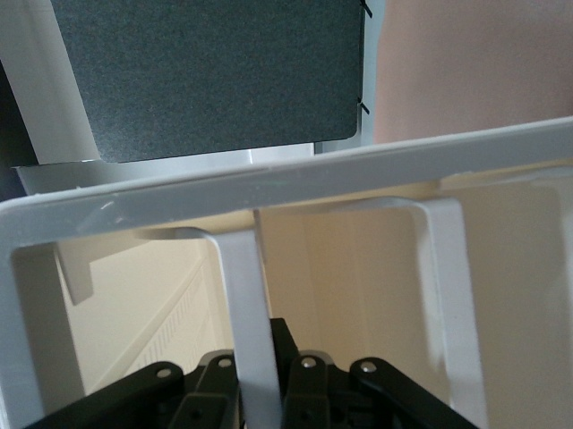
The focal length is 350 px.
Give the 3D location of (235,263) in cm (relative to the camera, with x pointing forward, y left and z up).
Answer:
(10.3, 1.6, -1.3)

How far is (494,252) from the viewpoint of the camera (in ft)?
0.557

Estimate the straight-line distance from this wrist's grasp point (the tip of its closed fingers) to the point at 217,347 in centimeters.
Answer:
22.7

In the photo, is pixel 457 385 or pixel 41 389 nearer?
pixel 41 389

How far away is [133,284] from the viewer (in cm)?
17.9

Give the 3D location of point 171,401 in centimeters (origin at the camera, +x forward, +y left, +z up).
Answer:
(10.7, 3.7, -5.7)

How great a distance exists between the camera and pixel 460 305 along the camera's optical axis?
0.378 feet

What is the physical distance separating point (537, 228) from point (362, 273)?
9.9 centimetres

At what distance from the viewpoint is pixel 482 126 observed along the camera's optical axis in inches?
12.58

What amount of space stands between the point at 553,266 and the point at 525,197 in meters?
0.033

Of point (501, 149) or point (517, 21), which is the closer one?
point (501, 149)

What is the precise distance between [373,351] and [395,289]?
0.235 ft

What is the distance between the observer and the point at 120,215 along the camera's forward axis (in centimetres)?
9.4

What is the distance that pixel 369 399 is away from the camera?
101 millimetres

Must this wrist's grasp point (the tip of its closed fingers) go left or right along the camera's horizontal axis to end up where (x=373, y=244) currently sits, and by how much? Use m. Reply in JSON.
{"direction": "right", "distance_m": 0.056}

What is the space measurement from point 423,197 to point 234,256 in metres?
0.065

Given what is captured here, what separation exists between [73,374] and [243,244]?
0.230 feet

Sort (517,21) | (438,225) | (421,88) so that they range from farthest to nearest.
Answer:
(421,88) > (517,21) > (438,225)

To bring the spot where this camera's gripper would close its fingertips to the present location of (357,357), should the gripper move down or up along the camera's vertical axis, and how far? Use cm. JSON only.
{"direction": "down", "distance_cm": 3.8}

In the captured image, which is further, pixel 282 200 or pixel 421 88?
pixel 421 88

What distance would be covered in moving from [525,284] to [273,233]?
0.570ft

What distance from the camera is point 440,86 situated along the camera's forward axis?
37.7cm

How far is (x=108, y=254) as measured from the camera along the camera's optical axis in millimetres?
146

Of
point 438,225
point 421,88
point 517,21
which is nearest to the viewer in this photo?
point 438,225

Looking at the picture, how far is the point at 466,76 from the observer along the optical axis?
1.091 feet

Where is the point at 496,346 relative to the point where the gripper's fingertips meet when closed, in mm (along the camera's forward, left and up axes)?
(20, -121, -7)

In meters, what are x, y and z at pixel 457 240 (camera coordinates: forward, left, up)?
(0.113, -0.055, -0.007)
